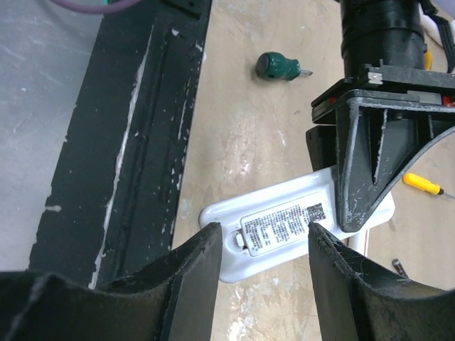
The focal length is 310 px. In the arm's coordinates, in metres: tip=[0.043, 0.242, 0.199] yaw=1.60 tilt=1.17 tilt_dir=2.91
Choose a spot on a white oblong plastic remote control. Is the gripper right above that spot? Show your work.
White oblong plastic remote control: pixel (284, 222)
Where the gripper would land: (234, 235)
Error right in the picture ≈ 0.029 m
Error up in the picture ≈ 0.009 m
Picture right, in the arm's axes = (cos(yaw), sin(yaw)) = (cos(1.60), sin(1.60)) = (-0.029, 1.000)
Picture up, in the arm's axes = (-sin(yaw), cos(yaw)) = (-1.000, -0.029)
Move = error right × picture right + error up × picture up = 0.029 × (-0.029, 1.000) + 0.009 × (-1.000, -0.029) = (-0.010, 0.029) m
Target = tip + move = (0.043, 0.242) + (-0.010, 0.029) = (0.033, 0.271) m
Length of the move = √((-0.010)² + 0.029²) = 0.031 m
Lined up (within 0.02 m)? 0.031 ≥ 0.02, so no
